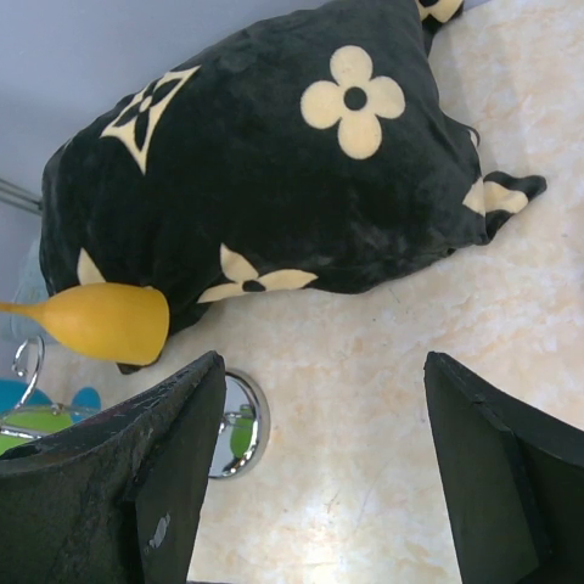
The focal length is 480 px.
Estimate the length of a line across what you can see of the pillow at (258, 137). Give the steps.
Real size ≈ 29.4 cm
Edge pixels: (220, 41), (317, 288)
Apparent size = √((317 - 220)² + (288 - 41)²) = 265 px
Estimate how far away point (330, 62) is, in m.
0.468
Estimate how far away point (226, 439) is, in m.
0.627
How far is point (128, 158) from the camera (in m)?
0.543
